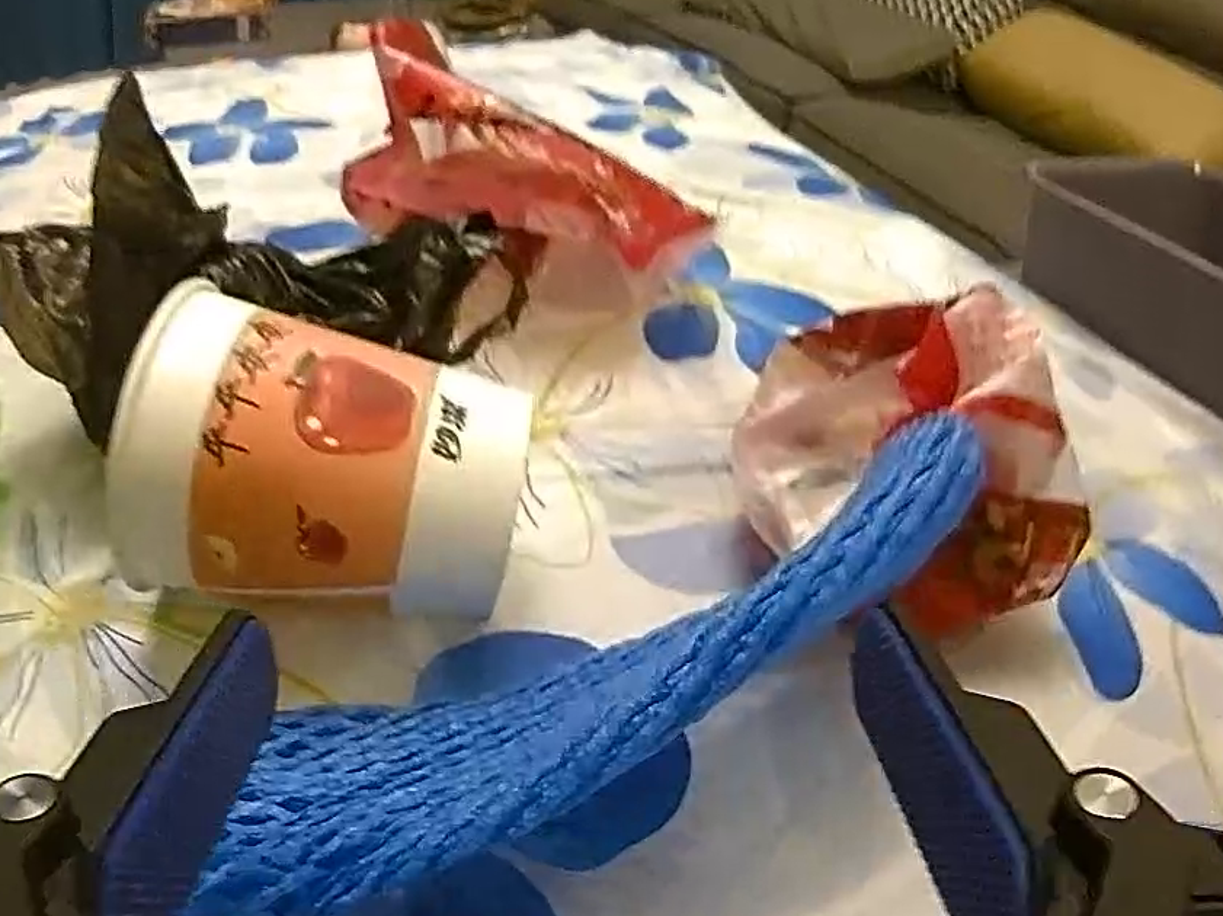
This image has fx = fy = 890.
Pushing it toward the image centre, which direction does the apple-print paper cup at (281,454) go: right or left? right
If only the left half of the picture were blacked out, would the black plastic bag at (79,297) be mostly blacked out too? yes
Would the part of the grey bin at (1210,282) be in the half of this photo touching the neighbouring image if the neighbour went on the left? no
